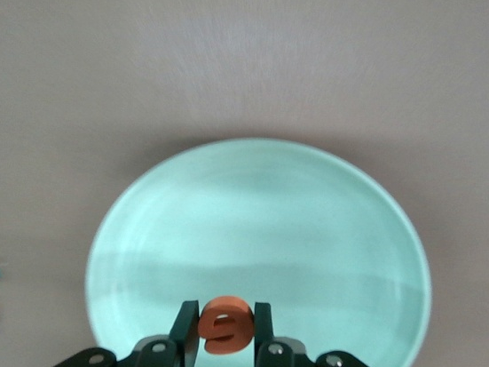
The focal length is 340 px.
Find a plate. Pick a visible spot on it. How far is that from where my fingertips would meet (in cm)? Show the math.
Where the fingertips would meet: pixel (228, 323), depth ≈ 16.4 cm
Plate: pixel (272, 221), depth ≈ 20.5 cm
Ahead = object depth - fingertip depth = 20.5 - 16.4 = 4.1 cm
Right of the fingertips ≈ 2.4 cm
Down from the fingertips ≈ -4.6 cm
Straight-line distance = √(ahead² + right² + down²) = √(4.1² + 2.4² + (-4.6)²) = 6.6 cm
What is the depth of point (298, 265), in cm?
21.2
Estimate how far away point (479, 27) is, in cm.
17.6
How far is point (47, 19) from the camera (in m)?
0.18
